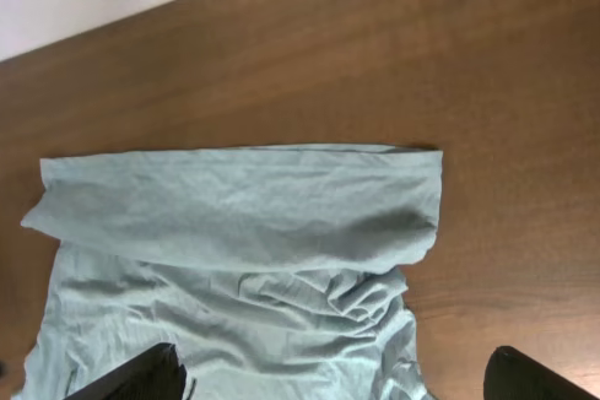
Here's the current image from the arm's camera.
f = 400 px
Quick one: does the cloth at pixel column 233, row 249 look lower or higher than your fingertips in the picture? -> higher
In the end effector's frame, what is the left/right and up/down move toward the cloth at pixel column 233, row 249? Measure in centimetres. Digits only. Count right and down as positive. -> (-11.6, 15.0)
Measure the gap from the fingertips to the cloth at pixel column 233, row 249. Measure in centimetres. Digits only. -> 38.0
